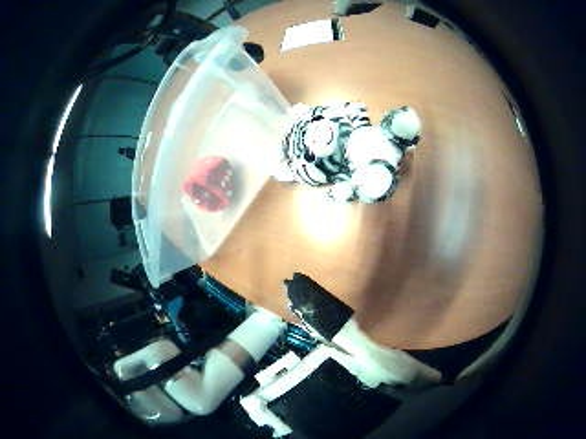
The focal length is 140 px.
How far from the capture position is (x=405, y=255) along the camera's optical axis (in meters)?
0.157

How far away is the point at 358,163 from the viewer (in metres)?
0.129

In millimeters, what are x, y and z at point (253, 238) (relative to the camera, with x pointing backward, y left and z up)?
(-276, 76, -48)

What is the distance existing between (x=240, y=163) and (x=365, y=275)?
240mm

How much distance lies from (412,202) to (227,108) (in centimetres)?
23.9

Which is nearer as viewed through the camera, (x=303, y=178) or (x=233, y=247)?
(x=303, y=178)

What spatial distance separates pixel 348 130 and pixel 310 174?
6.8 cm

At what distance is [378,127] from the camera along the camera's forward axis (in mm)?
116

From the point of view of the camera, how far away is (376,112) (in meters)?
0.151

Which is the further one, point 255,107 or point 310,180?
point 310,180

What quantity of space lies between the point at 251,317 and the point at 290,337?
127 millimetres

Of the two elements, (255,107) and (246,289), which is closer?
(255,107)

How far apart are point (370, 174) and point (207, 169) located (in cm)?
15.8

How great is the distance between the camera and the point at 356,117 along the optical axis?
0.444 ft

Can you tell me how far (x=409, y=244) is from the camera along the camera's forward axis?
0.154 metres

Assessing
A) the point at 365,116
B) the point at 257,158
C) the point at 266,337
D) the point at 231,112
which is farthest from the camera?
the point at 266,337

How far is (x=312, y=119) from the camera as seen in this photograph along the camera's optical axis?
13.2 cm

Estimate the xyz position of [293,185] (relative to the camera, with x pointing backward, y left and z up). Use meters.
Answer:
(-0.225, -0.006, 0.049)

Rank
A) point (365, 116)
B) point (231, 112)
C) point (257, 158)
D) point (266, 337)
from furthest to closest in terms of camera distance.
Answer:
1. point (266, 337)
2. point (257, 158)
3. point (365, 116)
4. point (231, 112)

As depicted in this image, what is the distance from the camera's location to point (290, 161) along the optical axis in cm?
16.5

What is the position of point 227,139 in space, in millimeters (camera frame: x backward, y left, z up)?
(-118, 62, 75)

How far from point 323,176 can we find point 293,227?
0.356 feet

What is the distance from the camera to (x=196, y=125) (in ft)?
0.261
